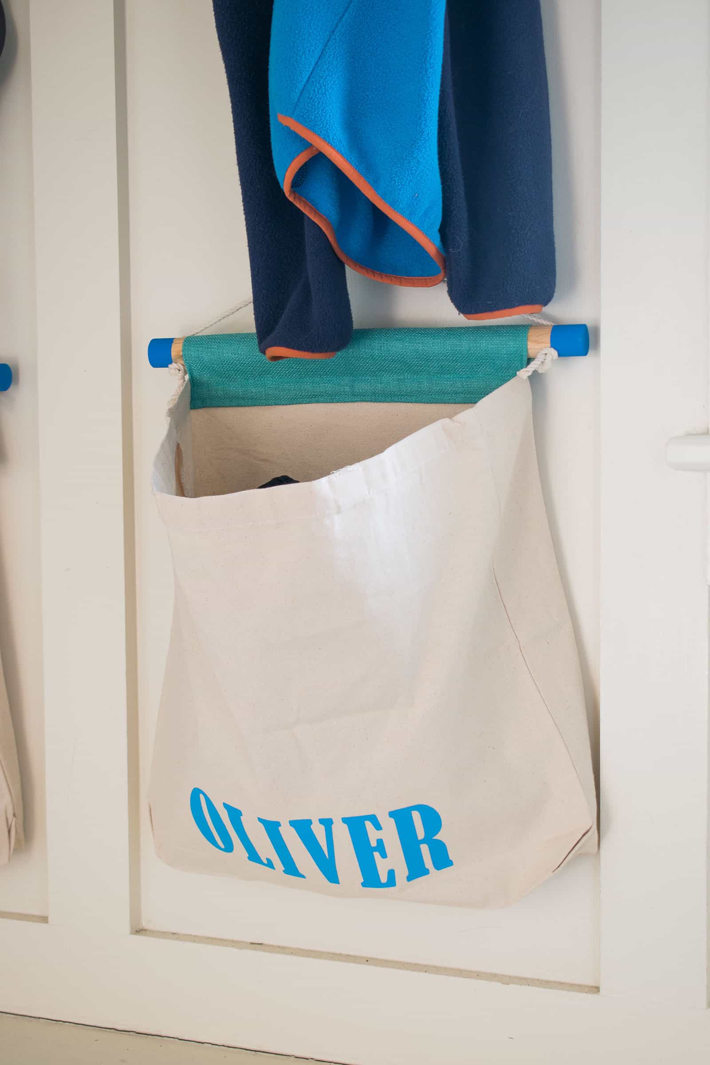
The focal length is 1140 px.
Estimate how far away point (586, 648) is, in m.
1.025
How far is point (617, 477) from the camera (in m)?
0.981
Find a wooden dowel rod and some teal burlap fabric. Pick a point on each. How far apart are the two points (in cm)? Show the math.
Wooden dowel rod: pixel (534, 344), depth ≈ 96.0 cm
Teal burlap fabric: pixel (358, 368), depth ≈ 99.9 cm
Difference across the image ≈ 15.0 cm
Depth difference = 99.9 - 96.0 = 3.9 cm
Straight-line distance = √(difference across the image² + depth difference²) = √(15.0² + 3.9²) = 15.5 cm
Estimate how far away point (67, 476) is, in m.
1.134
